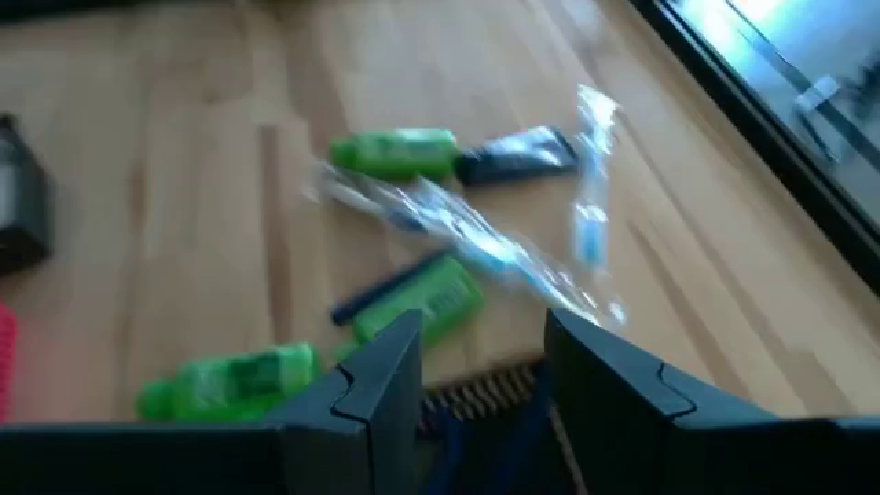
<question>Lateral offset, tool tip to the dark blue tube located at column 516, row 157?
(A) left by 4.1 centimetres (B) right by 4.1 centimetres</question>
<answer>B</answer>
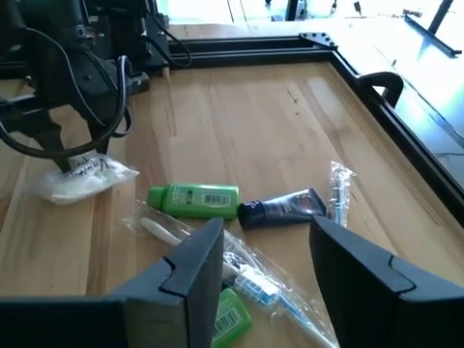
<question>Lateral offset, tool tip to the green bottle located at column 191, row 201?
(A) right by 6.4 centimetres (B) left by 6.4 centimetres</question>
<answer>B</answer>
